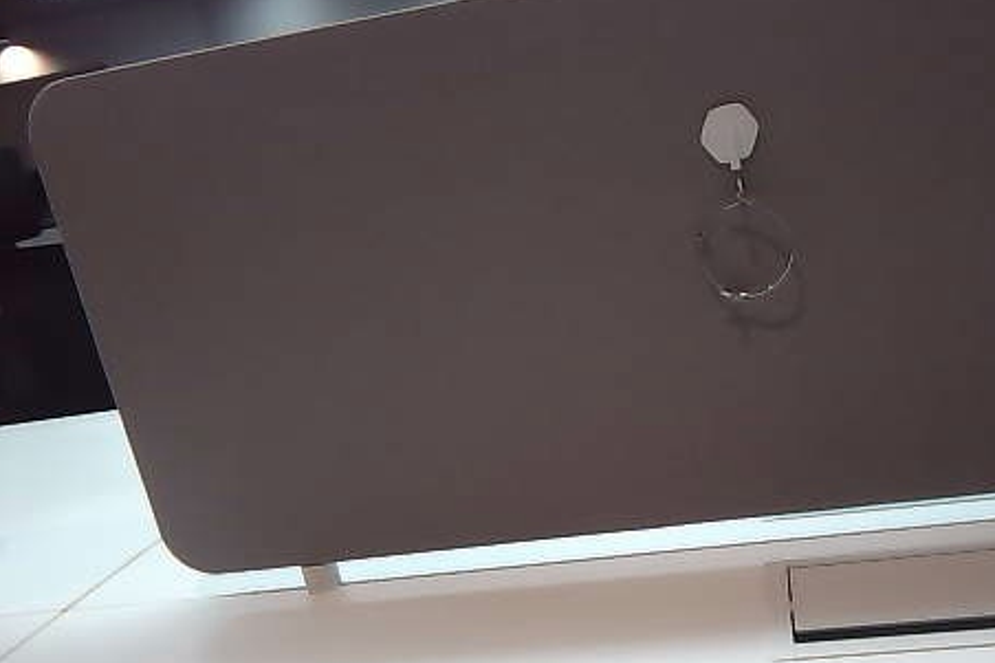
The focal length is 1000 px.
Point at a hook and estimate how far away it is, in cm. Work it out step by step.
Position in the image: (731, 135)
Opposite edges: (719, 164), (739, 104)
Apparent span = sqrt((739 - 719)^2 + (164 - 104)^2) = 63 px
True span: about 3.3 cm
Distance = focal length * true span / apparent span = 1000 * 3.3 / 63 = 52.4 cm
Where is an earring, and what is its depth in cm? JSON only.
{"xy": [749, 250], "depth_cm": 57.3}
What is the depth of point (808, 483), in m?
0.619
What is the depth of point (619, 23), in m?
0.539
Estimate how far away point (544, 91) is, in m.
0.556
